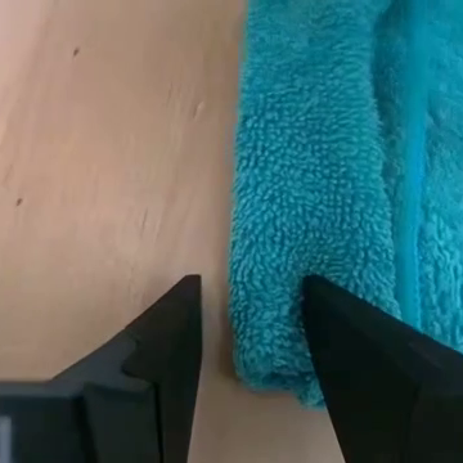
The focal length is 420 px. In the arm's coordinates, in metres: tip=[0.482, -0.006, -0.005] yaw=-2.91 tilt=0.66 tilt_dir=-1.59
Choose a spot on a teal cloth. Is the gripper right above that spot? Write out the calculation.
Teal cloth: pixel (428, 134)
Spot straight below the gripper: (250, 303)
Gap right in the image: about 0.059 m
Gap up in the image: about 0.054 m
Image right, in the arm's axes = (cos(yaw), sin(yaw)) = (cos(-2.91), sin(-2.91)) = (-0.973, -0.230)
Image up, in the arm's axes = (-sin(yaw), cos(yaw)) = (0.230, -0.973)
Move = gap right * image right + gap up * image up = 0.059 * (-0.973, -0.230) + 0.054 * (0.230, -0.973) = (-0.045, -0.066) m
New position = tip + move = (0.482, -0.006) + (-0.045, -0.066) = (0.437, -0.072) m
Length of the move = sqrt((-0.045)^2 + (-0.066)^2) = 0.080 m
Lined up (within 0.02 m)? 0.080 >= 0.02, so no
